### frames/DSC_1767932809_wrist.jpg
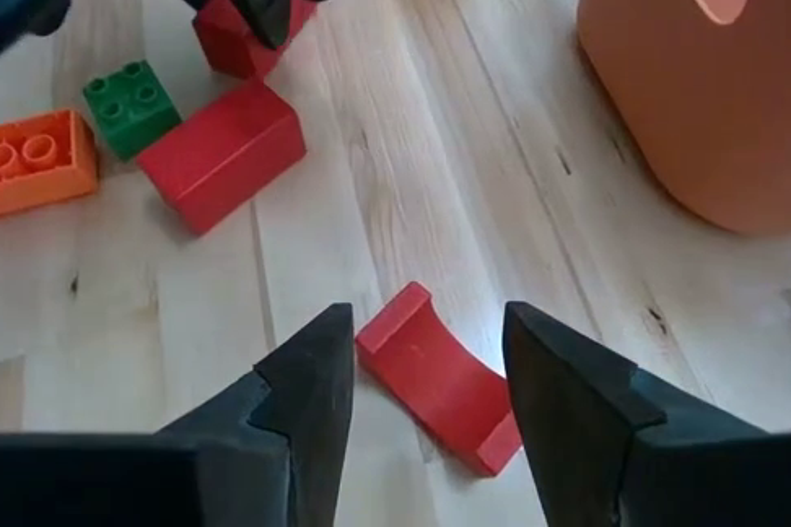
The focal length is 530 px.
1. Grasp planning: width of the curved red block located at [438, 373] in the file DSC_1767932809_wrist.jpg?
3.2 centimetres
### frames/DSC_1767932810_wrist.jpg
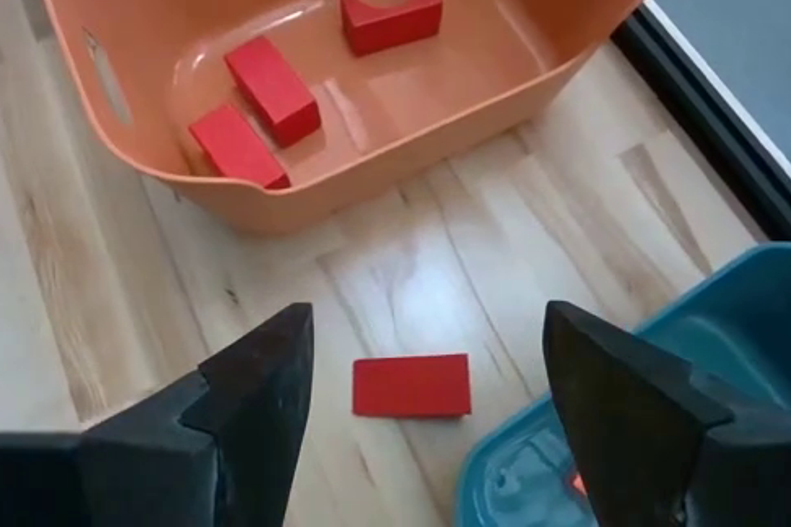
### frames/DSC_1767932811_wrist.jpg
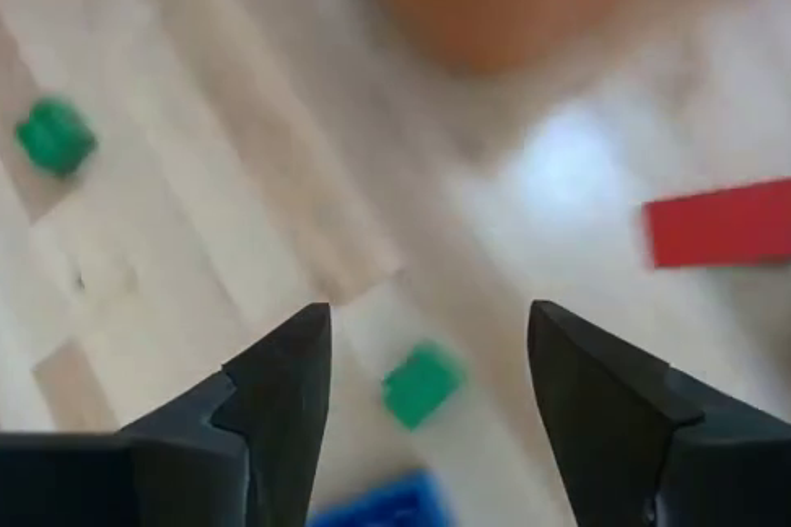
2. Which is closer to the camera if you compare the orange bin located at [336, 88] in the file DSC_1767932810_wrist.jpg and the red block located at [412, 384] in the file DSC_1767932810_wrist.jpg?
the red block
